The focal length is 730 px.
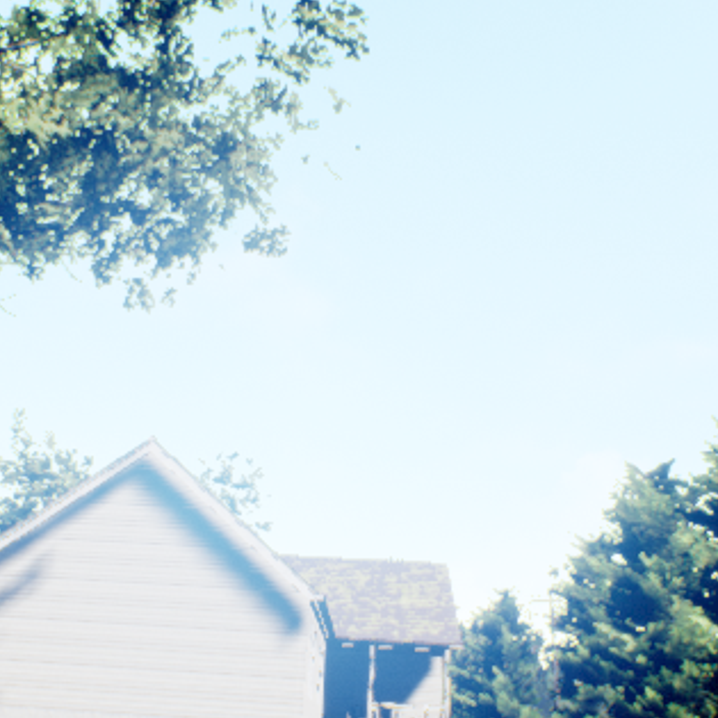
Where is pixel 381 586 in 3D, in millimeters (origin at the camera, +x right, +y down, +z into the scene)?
(969, 10663, 32900)

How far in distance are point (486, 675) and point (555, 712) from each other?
62.1ft

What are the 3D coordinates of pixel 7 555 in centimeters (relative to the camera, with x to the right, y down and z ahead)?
(-1047, 590, 2067)

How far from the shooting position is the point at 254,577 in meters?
20.4

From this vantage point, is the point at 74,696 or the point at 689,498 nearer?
the point at 74,696

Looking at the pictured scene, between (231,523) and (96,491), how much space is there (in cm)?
448

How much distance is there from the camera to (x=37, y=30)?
48.0 feet

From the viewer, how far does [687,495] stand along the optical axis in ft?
66.8

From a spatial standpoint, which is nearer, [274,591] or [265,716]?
[265,716]

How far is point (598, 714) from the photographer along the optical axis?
873 inches

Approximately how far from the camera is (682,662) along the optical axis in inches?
726

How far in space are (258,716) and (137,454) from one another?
834cm

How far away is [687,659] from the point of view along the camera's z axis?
1839 centimetres

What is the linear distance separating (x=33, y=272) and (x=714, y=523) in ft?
65.4

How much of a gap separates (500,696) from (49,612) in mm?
27522

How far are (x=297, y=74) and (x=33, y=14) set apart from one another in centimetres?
534

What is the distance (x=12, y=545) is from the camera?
20.8 meters

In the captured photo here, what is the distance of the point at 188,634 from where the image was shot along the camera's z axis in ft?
64.4

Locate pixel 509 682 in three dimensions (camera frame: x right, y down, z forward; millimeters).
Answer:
(8187, 18001, 39213)

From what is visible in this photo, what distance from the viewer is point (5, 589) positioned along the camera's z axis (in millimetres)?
20199
